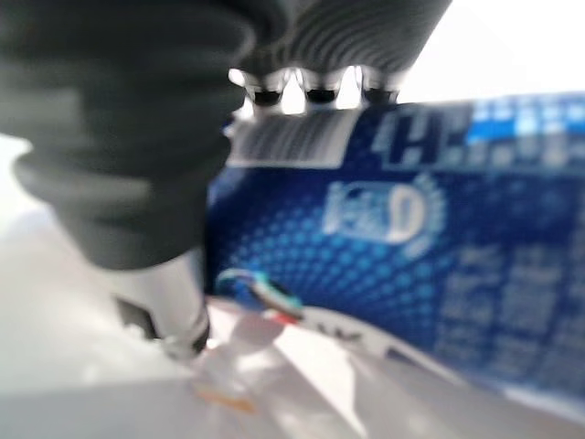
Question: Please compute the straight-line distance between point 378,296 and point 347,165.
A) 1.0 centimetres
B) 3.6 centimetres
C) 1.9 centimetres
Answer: B)

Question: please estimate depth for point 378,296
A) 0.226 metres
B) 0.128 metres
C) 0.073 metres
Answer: C)

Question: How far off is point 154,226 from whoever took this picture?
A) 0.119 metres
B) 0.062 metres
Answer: B)

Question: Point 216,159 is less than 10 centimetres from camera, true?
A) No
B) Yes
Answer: B)

